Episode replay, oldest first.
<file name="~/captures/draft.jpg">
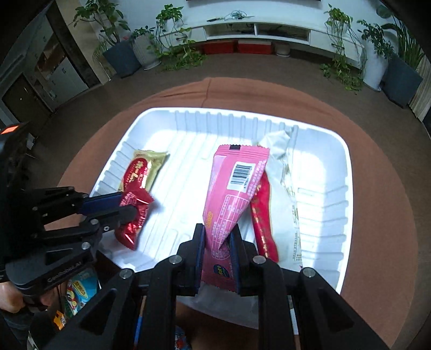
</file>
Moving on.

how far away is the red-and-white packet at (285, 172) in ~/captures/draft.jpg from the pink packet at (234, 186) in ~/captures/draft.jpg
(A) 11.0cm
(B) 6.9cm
B

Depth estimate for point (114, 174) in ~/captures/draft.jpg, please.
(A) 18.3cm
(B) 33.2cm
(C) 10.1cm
A

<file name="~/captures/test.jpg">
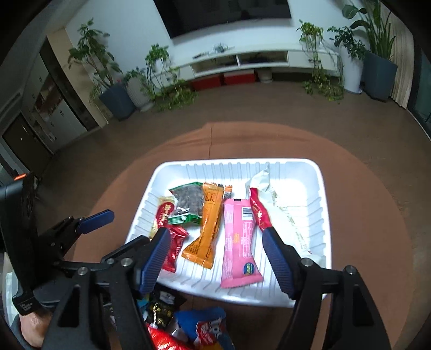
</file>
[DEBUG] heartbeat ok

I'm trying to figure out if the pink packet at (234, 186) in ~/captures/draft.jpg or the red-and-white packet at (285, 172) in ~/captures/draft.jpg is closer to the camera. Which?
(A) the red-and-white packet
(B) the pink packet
B

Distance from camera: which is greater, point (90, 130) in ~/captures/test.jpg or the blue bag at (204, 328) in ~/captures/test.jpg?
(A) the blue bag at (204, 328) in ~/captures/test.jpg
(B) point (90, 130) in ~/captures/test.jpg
B

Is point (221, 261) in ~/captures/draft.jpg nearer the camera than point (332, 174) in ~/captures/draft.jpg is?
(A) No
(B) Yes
B

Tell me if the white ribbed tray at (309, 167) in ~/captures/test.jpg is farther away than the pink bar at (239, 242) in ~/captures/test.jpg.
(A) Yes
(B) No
A

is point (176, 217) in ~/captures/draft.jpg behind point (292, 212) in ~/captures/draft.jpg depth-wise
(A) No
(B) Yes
B

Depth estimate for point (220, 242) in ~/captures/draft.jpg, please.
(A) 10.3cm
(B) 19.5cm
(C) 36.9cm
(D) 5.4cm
A

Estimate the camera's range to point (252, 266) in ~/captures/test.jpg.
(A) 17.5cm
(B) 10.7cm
A

